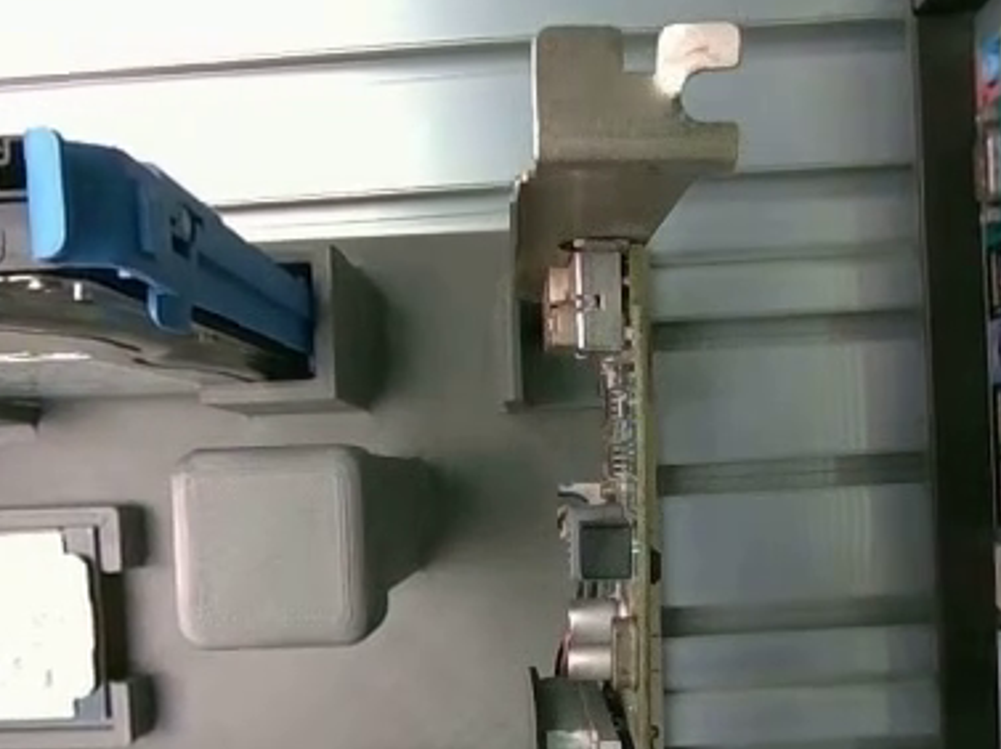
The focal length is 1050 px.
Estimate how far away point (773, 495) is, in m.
0.291
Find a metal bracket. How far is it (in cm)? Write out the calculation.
Position in the image: (622, 152)
Edge pixels: (535, 162), (734, 162)
Apparent size = 734 - 535 = 199 px
Physical size: about 2.3 cm
Depth = focal length * physical size / apparent size = 1050 * 2.3 / 199 = 12.1 cm
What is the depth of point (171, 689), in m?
0.291
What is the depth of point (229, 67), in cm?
29.1
